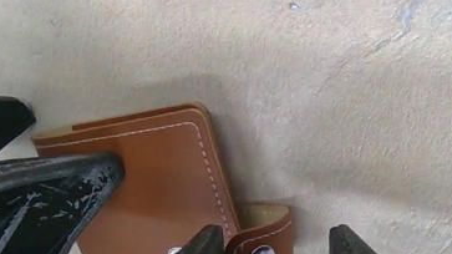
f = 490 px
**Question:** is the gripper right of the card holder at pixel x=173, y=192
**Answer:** Yes

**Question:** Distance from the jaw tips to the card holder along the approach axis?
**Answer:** 2.4cm

